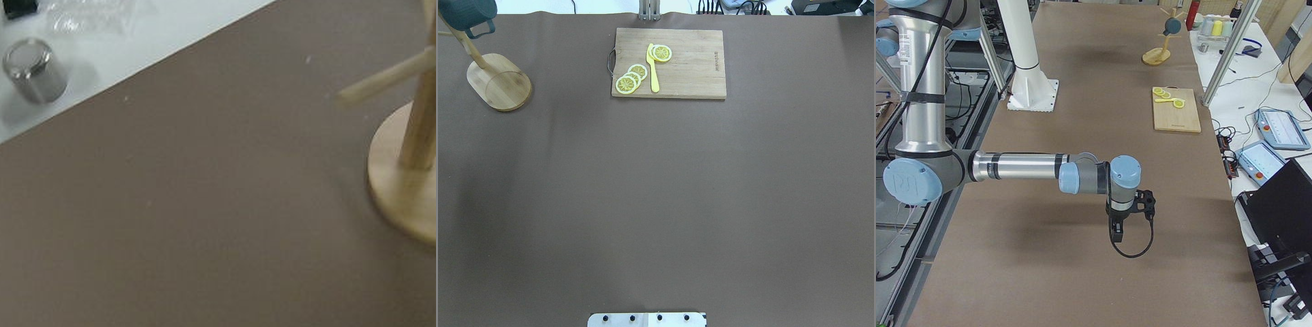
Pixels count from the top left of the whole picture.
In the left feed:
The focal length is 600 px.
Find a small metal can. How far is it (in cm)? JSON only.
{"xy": [33, 68], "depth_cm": 66.4}
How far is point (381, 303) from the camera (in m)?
0.413
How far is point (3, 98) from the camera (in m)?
0.709
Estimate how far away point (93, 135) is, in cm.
51.7
